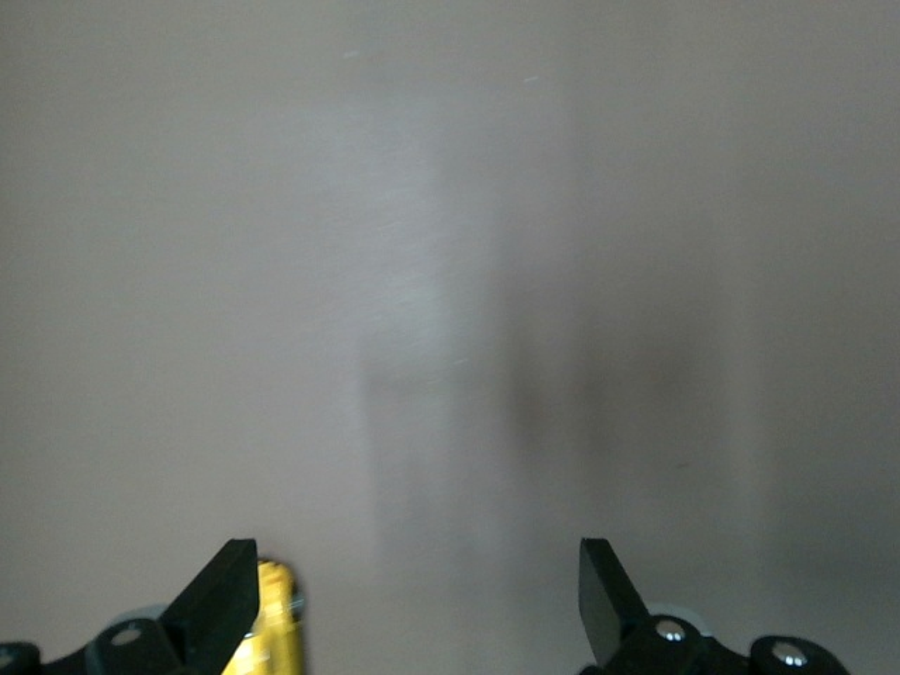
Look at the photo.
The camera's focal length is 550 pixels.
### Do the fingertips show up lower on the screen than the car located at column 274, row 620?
no

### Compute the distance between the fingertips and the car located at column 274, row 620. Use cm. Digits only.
16.5

